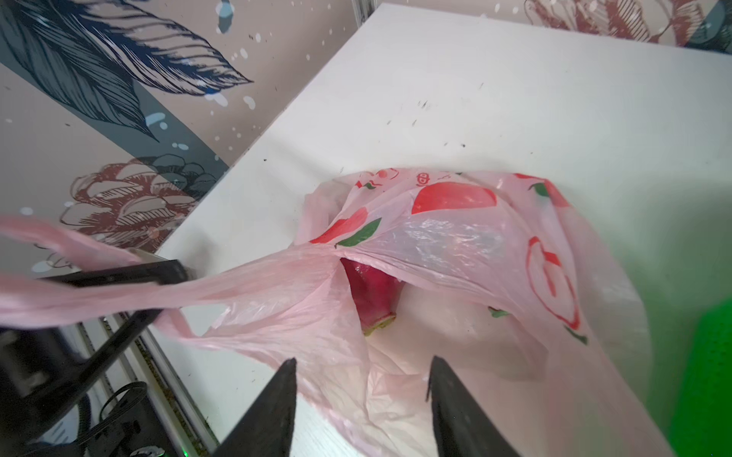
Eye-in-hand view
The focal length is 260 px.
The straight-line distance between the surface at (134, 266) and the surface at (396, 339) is 23.2 centimeters.
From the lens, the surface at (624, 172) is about 29.5 centimeters away.
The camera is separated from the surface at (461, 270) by 16.4 centimeters.
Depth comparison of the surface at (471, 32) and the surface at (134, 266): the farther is the surface at (471, 32).
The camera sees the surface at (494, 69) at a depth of 40.6 centimeters.
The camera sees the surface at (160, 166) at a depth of 42.9 centimeters.
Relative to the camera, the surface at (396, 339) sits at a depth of 27.8 centimeters.
